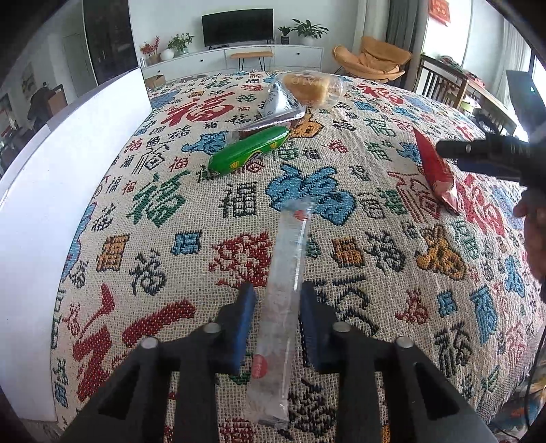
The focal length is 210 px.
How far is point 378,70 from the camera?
120.9 cm

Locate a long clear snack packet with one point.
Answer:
[290,245]

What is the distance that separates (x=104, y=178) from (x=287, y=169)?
0.756 feet

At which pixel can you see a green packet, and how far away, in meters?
(249, 150), 0.181 meters

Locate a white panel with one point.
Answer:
[68,170]

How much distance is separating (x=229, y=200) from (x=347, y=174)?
0.114 metres

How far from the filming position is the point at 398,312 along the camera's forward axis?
0.117 metres

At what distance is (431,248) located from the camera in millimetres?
142

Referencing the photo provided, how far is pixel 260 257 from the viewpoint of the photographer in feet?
0.464

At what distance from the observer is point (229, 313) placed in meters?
0.088

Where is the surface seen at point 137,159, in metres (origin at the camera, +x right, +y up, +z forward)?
(-0.176, 0.095, 0.211)

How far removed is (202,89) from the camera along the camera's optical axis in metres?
0.355

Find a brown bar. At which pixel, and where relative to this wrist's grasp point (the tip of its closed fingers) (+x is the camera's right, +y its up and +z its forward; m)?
(270, 123), offset (-0.006, 0.155, 0.075)

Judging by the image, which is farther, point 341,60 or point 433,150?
point 341,60

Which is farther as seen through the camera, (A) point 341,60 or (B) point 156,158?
(A) point 341,60

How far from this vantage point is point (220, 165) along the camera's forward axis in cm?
17.1

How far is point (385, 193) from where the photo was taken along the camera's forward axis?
6.93 inches

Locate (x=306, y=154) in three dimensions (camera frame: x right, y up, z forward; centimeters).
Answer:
(3.2, 8.3, 20.5)

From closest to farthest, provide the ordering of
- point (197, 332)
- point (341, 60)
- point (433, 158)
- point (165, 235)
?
point (197, 332)
point (165, 235)
point (433, 158)
point (341, 60)

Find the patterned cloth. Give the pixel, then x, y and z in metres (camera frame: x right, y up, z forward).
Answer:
(164,204), at (-0.100, 0.026, 0.167)

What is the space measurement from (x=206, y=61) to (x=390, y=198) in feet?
9.293

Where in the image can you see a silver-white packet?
(278, 99)

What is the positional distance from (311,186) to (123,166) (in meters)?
0.233
